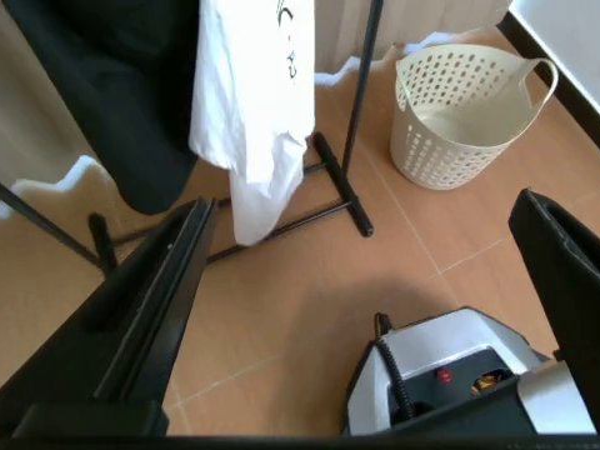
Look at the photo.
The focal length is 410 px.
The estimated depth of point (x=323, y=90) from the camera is one hundred fifty-three centimetres.
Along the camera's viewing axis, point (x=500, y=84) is one hundred twenty-four centimetres out.
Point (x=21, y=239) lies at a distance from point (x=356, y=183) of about one hundred six centimetres.
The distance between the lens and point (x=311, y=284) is one hundred twenty-four centimetres.
